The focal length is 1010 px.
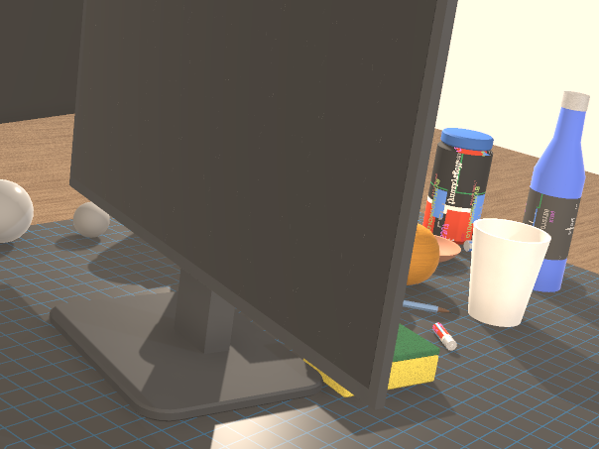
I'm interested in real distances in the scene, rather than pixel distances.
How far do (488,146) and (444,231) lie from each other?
0.123m

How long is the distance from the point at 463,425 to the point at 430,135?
0.308 metres

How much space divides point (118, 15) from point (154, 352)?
0.317 metres

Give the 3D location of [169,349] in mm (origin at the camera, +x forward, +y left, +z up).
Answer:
(859, 110, -106)

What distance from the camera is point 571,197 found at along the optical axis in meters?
1.148

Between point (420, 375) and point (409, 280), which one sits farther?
point (409, 280)

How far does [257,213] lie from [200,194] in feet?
0.283

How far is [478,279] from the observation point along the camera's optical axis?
3.426 feet

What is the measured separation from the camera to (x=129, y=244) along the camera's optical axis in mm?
1135

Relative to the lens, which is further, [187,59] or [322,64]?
[187,59]

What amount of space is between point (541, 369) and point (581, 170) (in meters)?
0.293

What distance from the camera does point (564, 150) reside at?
1141mm

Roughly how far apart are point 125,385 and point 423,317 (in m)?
0.369

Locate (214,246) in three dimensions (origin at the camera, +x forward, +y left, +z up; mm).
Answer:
(815, 68, -18)

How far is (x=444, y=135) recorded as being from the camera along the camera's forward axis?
1294 mm

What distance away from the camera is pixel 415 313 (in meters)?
1.050

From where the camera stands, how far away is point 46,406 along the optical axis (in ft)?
2.481

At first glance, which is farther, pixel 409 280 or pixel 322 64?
pixel 409 280

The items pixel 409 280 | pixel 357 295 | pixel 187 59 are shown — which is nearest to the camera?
pixel 357 295

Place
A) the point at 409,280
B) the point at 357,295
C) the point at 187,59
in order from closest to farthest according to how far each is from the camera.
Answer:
the point at 357,295
the point at 187,59
the point at 409,280

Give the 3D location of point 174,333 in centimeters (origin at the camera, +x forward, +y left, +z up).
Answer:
(89.2, 11.0, -9.6)

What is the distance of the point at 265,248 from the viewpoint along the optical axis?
29.67 inches

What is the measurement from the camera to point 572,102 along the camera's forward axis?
1130 millimetres
